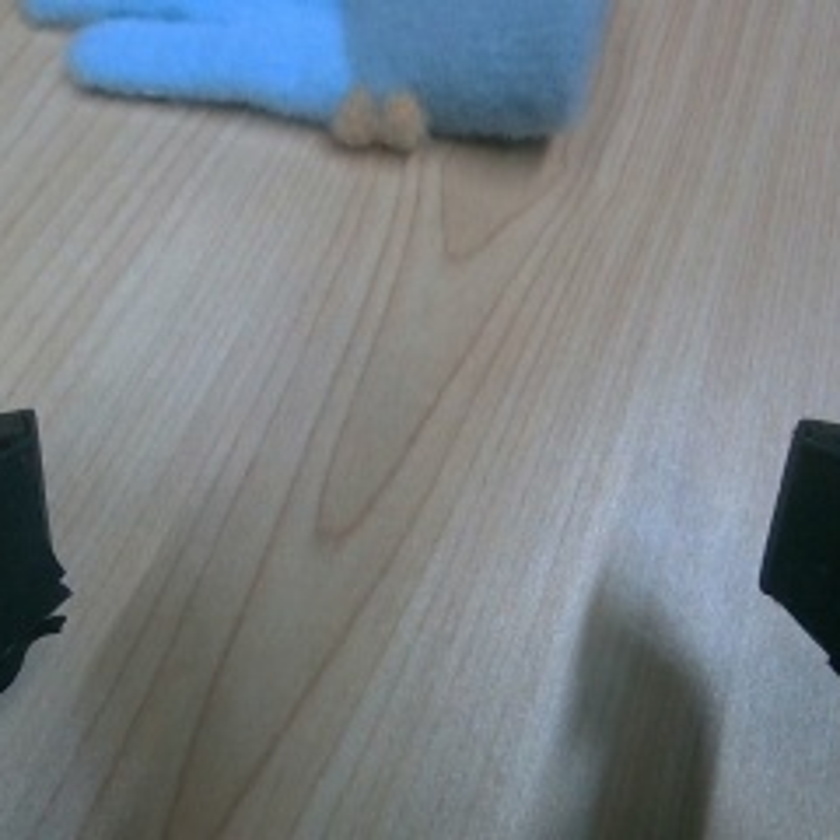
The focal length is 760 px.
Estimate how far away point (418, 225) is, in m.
0.144
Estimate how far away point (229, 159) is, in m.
0.151
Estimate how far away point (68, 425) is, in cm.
12.3
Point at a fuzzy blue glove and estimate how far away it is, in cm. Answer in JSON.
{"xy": [393, 71], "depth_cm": 14.5}
